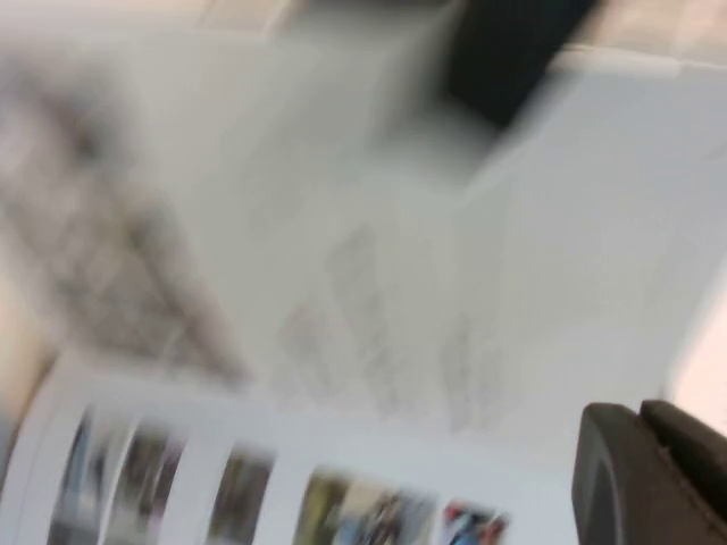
* **pixel x=357, y=478 camera depth:** 0.336m
* **pixel x=565, y=459 camera depth:** 0.311m
* **pixel x=679, y=511 camera depth:** 0.078m
* **pixel x=495, y=474 camera depth:** 0.322m
* **pixel x=169, y=418 camera depth:** 0.369m
* **pixel x=467, y=455 camera depth:** 0.327m
* **Euclidean distance pixel x=169, y=418 to pixel x=495, y=474:** 0.173m
